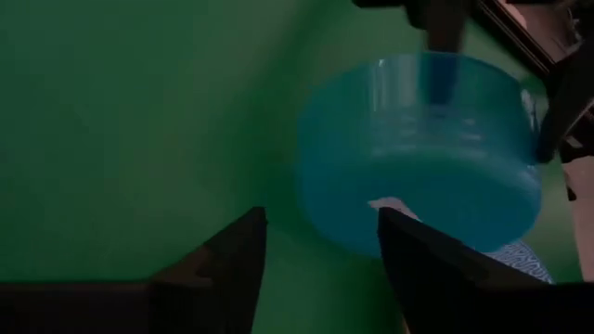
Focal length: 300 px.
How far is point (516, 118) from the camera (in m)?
0.121
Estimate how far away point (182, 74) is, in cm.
17.3
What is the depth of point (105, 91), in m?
0.149
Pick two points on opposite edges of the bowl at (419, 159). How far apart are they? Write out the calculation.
Physical size ~ 6.6 cm
Opposite edges: (411, 54), (419, 215)
Size in the image = sqrt((419 - 411)**2 + (215 - 54)**2) = 161 px
